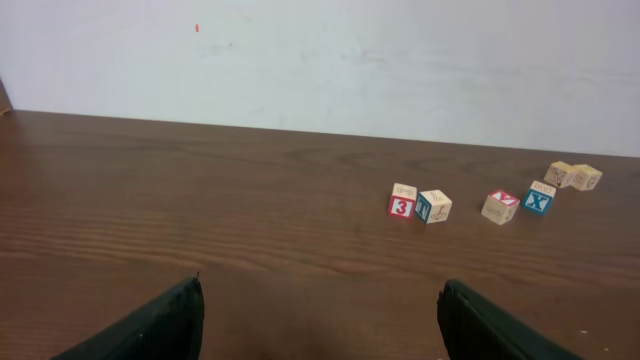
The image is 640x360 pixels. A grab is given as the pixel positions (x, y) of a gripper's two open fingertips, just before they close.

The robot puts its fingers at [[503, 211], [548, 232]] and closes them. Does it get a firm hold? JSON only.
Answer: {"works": false, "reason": "finger_hits_object"}

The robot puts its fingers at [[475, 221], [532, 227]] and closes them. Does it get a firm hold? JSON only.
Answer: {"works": false, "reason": "slips"}

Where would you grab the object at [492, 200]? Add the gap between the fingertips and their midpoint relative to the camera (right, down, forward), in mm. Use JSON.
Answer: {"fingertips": [[475, 199], [522, 228]], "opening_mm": 67, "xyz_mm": [229, 42, 421]}

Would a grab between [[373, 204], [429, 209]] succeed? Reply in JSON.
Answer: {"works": false, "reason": "blocked"}

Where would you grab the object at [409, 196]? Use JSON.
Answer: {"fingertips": [[385, 192], [413, 225]]}

